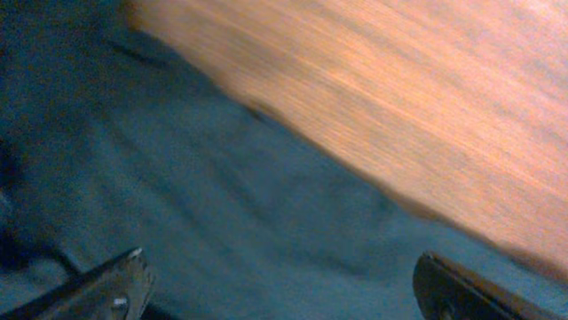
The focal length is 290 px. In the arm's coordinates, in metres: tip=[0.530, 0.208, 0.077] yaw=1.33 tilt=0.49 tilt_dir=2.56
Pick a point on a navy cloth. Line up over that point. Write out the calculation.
Navy cloth: at (164, 172)
Where the gripper would land: (258, 221)
Gap right in the picture ≈ -0.053 m
Gap up in the picture ≈ 0.029 m
Picture right, in the arm's axes = (cos(yaw), sin(yaw)) = (cos(1.33), sin(1.33)) = (0.238, 0.971)
Picture up, in the arm's axes = (-sin(yaw), cos(yaw)) = (-0.971, 0.238)
Move = gap right · picture right + gap up · picture up = -0.053 · (0.238, 0.971) + 0.029 · (-0.971, 0.238) = (-0.041, -0.045) m
New position = tip + move = (0.530, 0.208) + (-0.041, -0.045) = (0.489, 0.163) m
Distance to move = √((-0.041)² + (-0.045)²) = 0.061 m
Already lined up (within 0.02 m)? 0.061 ≥ 0.02, so no
